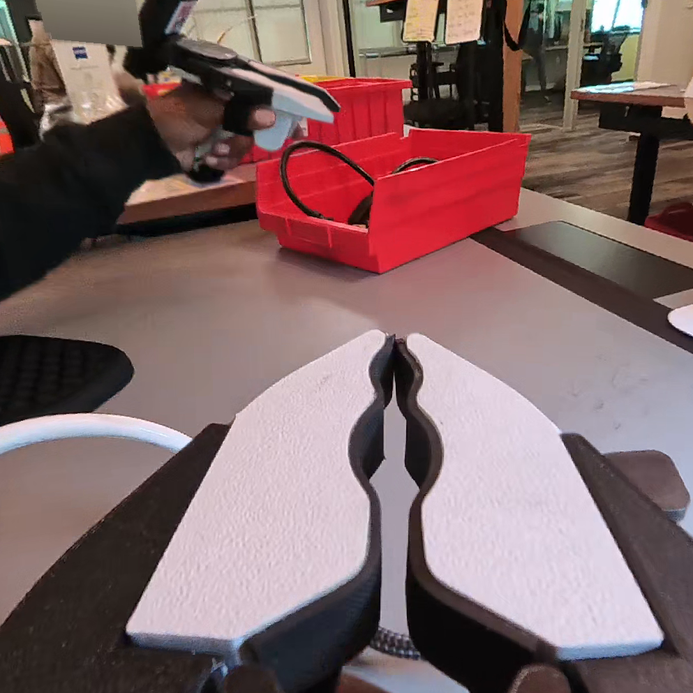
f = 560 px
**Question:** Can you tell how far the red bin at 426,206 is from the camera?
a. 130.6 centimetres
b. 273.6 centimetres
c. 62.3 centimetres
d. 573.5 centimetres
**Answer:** c

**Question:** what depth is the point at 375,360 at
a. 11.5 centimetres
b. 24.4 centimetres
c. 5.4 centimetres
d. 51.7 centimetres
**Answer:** a

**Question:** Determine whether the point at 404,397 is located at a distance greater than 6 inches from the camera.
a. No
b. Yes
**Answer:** a

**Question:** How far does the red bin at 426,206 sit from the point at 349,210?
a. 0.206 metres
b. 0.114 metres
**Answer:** a

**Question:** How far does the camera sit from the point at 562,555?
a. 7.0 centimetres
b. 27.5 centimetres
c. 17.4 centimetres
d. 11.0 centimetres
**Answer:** a

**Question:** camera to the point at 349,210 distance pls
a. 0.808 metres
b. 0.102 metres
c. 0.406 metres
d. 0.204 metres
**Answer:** a

